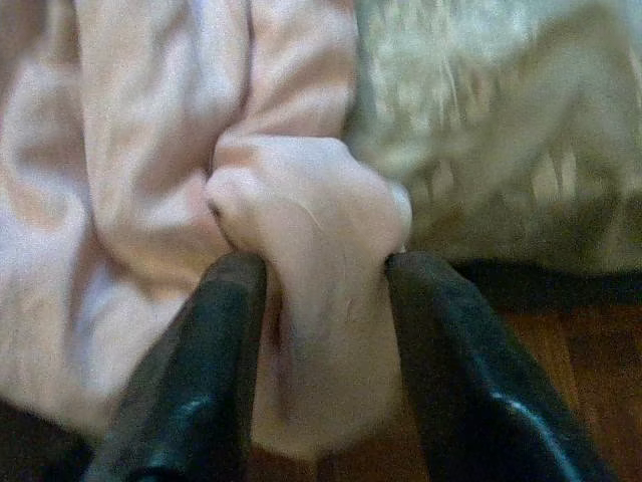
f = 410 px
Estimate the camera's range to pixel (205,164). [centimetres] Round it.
Close to 11 cm.
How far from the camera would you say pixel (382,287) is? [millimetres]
I'd say 103 mm.
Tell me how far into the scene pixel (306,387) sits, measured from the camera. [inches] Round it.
Roughly 4 in.
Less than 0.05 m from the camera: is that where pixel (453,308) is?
no
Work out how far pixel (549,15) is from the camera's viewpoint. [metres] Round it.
About 0.20 m.
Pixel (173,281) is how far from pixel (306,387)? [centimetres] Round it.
Close to 4 cm.
